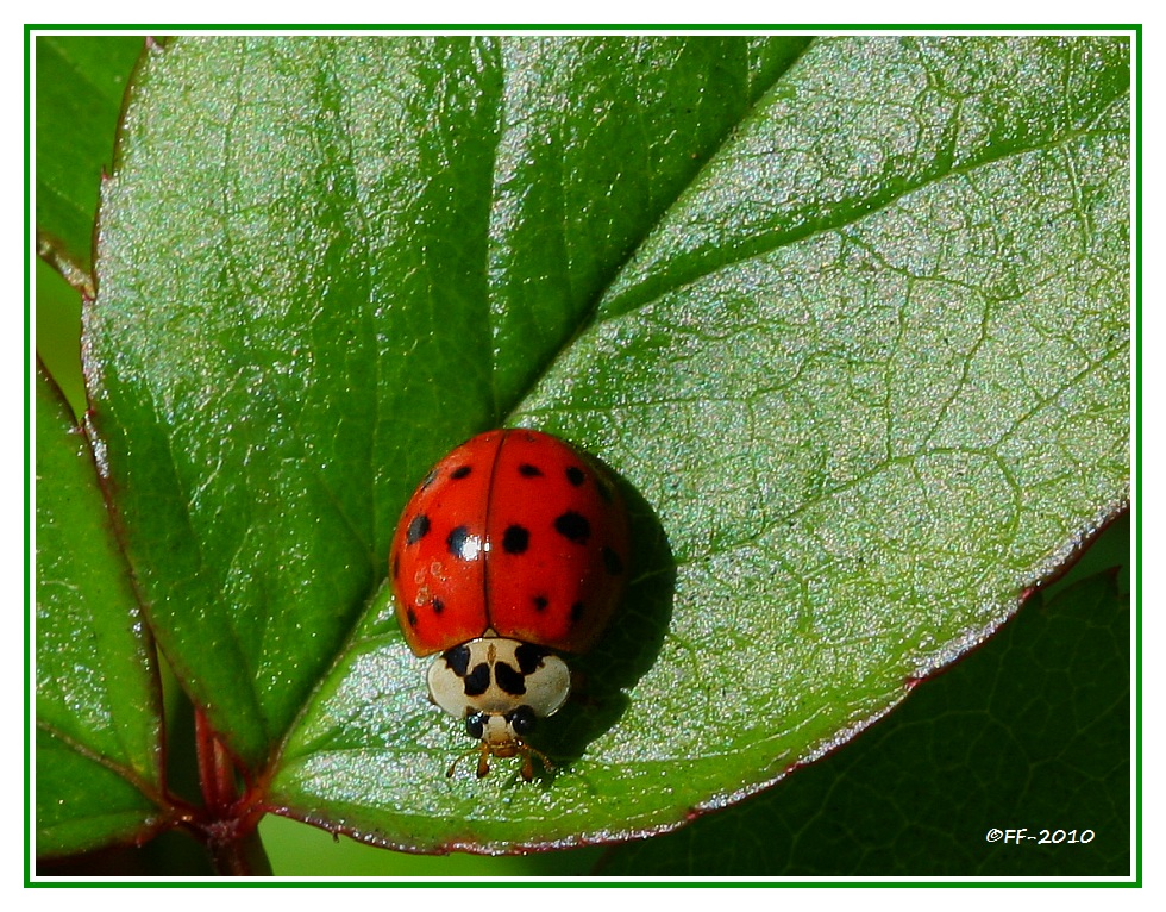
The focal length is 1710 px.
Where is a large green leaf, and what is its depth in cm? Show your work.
Position in the image: (708, 373)
Edges: (108, 444), (1122, 316)
Size in pixels = √((1122 − 108)² + (444 − 316)²) = 1022 px
Physical size ≈ 2.4 cm
Distance from the camera = focal length × physical size ÷ size in pixels = 1710 × 2.4 ÷ 1022 = 4.0 cm
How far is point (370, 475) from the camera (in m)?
0.042
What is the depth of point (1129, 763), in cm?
4.4
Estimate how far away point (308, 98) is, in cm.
4.0
